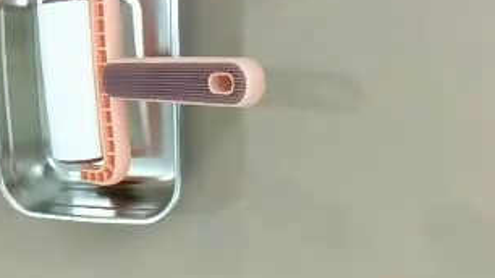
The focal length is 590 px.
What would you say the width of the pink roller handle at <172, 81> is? 2.4 centimetres
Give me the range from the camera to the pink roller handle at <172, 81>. 30.0 centimetres
